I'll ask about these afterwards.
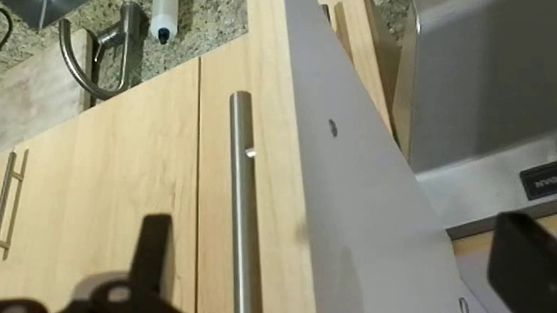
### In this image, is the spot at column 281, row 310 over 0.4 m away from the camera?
no

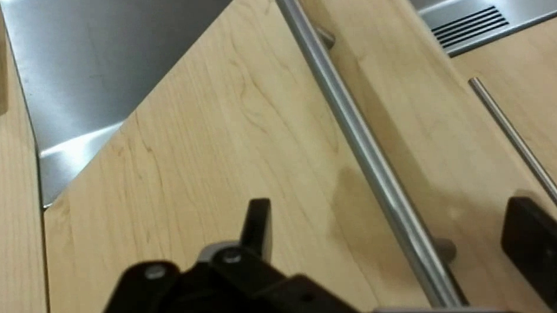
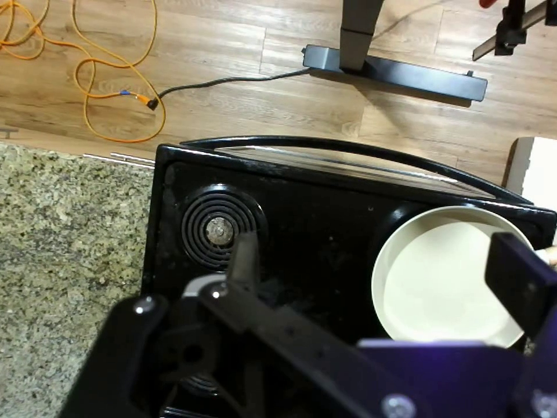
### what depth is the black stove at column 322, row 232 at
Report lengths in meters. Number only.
0.807

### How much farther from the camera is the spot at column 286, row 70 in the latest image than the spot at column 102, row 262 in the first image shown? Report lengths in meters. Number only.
0.888

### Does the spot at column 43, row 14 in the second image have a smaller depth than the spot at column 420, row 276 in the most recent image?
yes

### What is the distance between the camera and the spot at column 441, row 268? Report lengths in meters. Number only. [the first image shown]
0.444

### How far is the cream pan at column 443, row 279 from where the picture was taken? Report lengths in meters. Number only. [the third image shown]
0.777

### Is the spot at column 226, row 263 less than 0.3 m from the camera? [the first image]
no

